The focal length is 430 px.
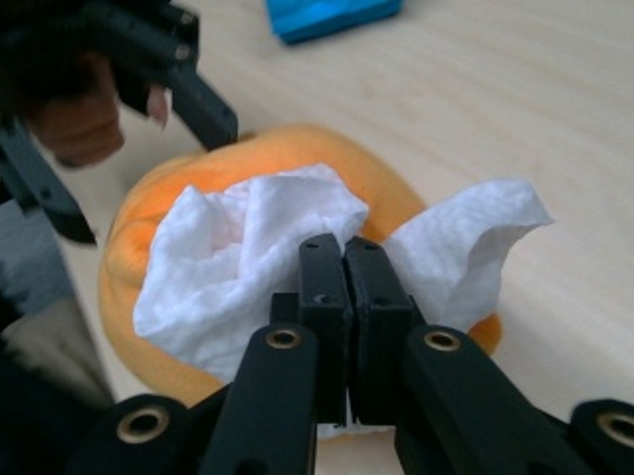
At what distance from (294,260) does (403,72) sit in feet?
0.838

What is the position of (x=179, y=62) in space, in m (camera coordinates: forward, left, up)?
(0.168, 0.055, 0.070)

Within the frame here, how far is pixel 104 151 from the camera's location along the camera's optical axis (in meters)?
0.226

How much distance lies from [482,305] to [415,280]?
1.7cm

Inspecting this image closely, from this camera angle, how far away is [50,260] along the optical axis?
131.8cm

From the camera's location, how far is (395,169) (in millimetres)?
262

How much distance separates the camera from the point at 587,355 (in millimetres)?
178

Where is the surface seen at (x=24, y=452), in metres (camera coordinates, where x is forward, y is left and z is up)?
(0.260, 0.184, -0.135)

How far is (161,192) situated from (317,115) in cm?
19.1

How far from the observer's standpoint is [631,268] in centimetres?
19.4

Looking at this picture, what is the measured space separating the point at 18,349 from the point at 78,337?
57 mm

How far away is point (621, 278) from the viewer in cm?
19.3

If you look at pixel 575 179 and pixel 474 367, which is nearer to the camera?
pixel 474 367

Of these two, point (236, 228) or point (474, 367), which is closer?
point (474, 367)

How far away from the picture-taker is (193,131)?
17.4cm

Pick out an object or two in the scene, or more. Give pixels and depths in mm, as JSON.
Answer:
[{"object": "wipe", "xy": [242, 268], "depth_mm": 99}]

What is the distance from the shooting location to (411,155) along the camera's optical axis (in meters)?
0.265

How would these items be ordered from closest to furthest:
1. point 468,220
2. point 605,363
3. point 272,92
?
point 468,220
point 605,363
point 272,92
